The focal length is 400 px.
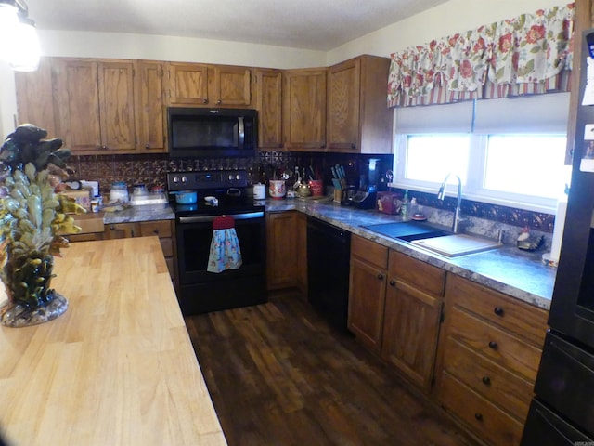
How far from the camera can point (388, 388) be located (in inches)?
92.0

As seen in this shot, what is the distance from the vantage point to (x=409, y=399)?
2.25m

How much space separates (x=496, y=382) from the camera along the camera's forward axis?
1743 mm

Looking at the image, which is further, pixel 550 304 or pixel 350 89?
pixel 350 89

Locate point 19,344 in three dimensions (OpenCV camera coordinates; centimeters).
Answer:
(-77, 34, 112)

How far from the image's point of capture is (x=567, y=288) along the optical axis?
1.33 meters

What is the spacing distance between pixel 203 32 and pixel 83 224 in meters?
1.86

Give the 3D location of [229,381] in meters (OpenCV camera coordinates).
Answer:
(-0.40, 0.94, 2.40)

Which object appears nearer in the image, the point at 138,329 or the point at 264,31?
the point at 138,329

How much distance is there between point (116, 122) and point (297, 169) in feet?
5.65

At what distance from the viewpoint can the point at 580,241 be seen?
127 centimetres

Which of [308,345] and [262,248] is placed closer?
[308,345]

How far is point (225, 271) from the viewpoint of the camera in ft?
10.8

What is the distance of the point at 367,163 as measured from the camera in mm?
3297

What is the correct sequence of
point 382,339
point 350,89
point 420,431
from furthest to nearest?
point 350,89
point 382,339
point 420,431

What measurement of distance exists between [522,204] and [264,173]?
243 cm

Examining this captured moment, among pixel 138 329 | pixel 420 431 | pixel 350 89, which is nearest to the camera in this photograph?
pixel 138 329

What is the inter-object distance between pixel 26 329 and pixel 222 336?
1.82 metres

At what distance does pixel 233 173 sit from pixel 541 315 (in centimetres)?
280

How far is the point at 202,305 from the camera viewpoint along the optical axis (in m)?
3.30

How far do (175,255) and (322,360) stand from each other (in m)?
1.39

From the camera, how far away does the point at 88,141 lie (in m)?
3.23

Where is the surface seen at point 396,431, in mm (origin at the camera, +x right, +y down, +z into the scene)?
(496, 1036, 2002)
